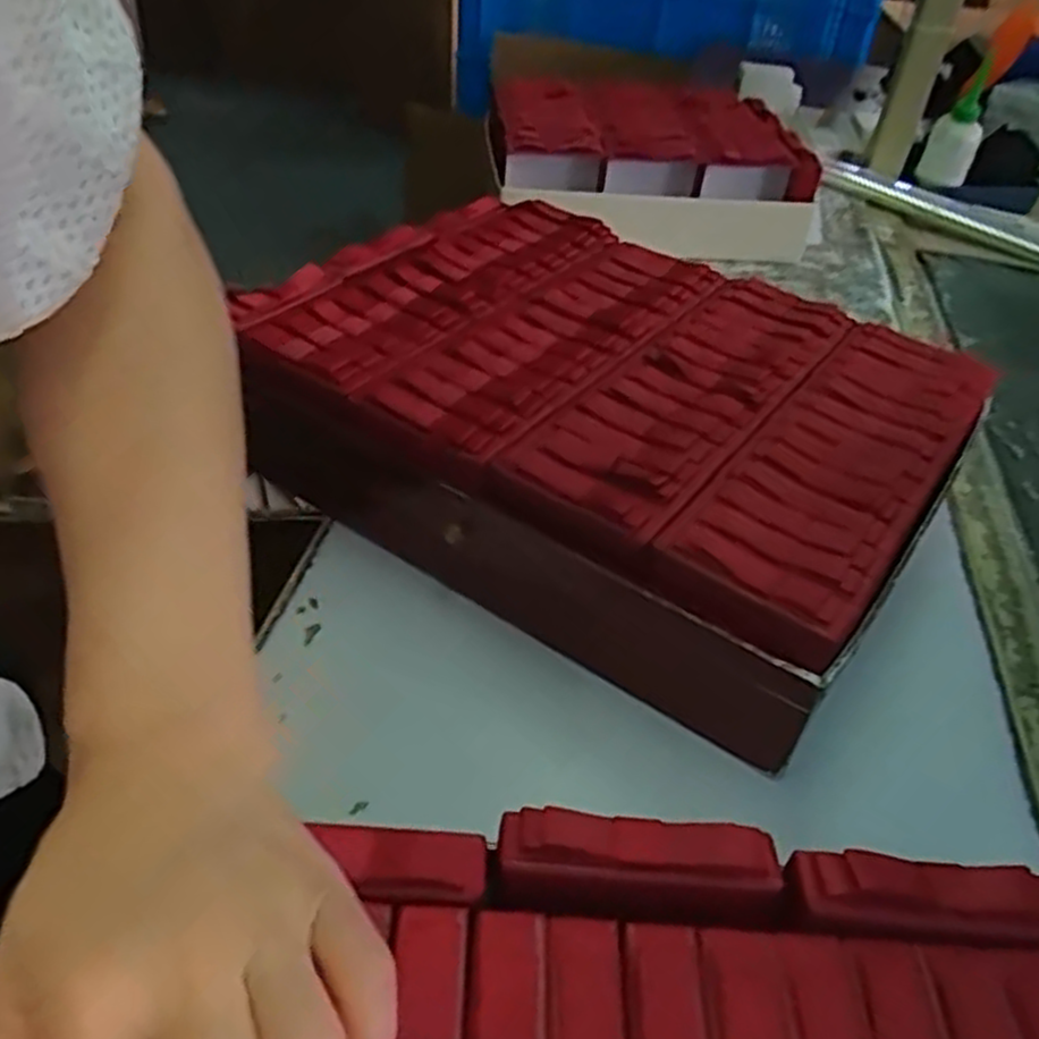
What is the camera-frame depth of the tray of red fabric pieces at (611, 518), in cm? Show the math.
Edge pixels: (230, 297), (843, 659)
True span parallel to the image plane ≈ 44.4 cm
Span in the image = √((843 - 230)² + (659 - 297)²) = 712 px
Focal length ≈ 880 px
Distance from the camera = focal length × true span / span in the image = 880 × 44.4 / 712 = 54.9 cm
